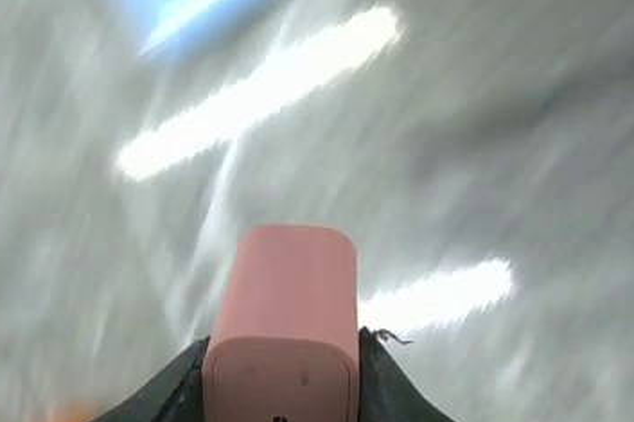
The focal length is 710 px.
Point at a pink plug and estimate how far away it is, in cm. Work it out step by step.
Location: (282, 369)
Endpoints: (203, 369), (358, 369)
Size in the image = 358 - 203 = 155 px
True size ≈ 2.7 cm
Distance = focal length * true size / size in the image = 710 * 2.7 / 155 = 12.4 cm
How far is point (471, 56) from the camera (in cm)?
18.6
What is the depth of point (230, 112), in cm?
21.6
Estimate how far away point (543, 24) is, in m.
0.177
